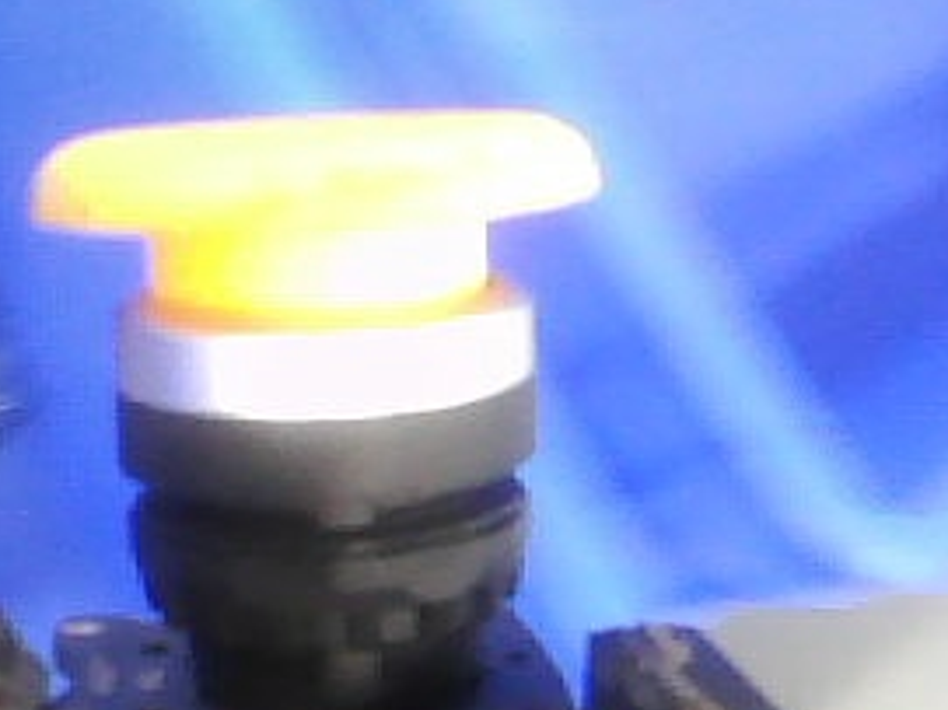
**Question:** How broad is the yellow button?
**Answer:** 1.2 centimeters.

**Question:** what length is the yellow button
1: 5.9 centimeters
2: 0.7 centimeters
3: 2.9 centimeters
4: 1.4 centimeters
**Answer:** 3: 2.9 centimeters

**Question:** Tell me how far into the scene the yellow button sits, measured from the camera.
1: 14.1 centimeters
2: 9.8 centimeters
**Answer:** 2: 9.8 centimeters

